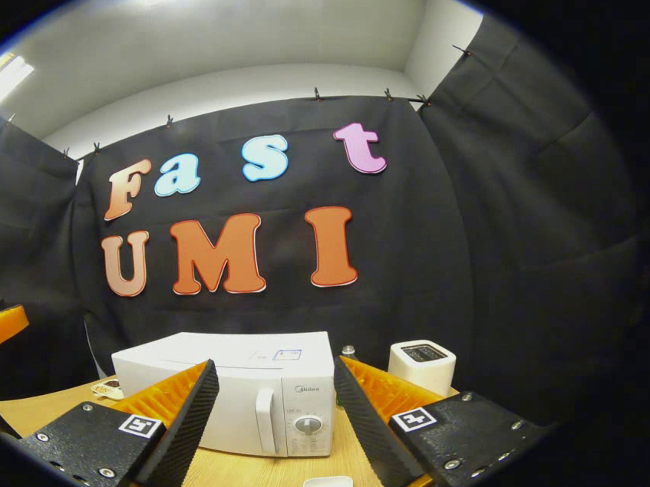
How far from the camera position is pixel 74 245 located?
0.636 metres

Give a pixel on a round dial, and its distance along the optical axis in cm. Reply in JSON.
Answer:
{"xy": [308, 425], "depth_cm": 28.2}

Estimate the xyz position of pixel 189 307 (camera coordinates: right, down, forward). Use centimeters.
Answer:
(-50.4, 27.8, 80.6)

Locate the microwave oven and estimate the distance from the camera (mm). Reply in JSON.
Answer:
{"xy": [237, 389], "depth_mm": 301}

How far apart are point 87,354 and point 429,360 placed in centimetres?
129.0

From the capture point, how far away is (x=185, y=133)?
965 mm

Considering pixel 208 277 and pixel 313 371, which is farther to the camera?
pixel 208 277

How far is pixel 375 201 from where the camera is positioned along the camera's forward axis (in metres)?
0.964

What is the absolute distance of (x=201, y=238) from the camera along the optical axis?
86.5cm

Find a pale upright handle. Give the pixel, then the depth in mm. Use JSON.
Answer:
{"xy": [265, 430], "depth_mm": 261}

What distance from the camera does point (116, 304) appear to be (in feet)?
2.351

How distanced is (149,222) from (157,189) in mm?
175

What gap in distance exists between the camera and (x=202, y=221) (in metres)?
0.879

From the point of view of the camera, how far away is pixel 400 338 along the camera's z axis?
2.741 ft

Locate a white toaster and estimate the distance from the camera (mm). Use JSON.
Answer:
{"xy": [423, 366], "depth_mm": 454}

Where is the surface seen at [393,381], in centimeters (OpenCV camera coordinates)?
(4.0, 8.0, 10.7)

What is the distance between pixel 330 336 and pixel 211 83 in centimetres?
225.3

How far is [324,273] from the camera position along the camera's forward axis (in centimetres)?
88.4

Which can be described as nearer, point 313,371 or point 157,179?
point 313,371

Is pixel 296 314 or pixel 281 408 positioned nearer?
pixel 281 408

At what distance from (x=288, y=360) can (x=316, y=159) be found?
2.865 feet
